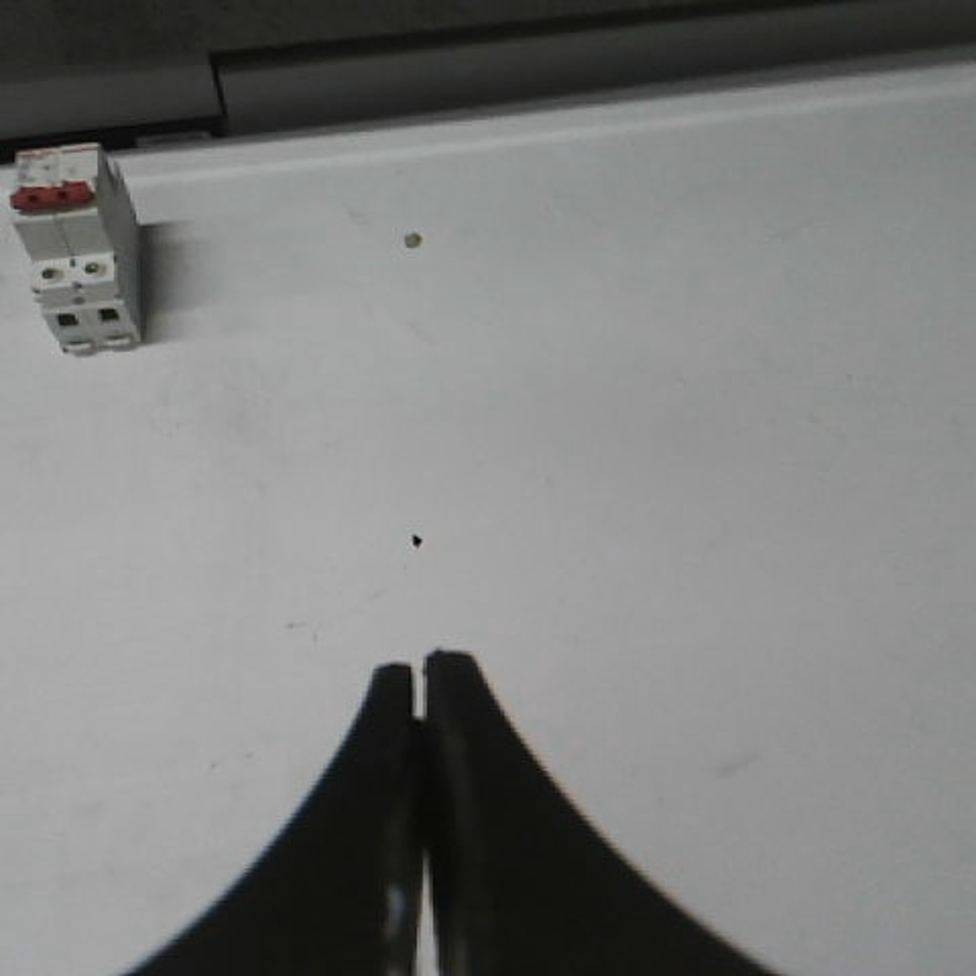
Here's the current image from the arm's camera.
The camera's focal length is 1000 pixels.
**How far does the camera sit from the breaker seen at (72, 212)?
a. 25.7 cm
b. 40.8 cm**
b.

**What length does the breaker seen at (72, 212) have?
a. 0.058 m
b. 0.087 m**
b.

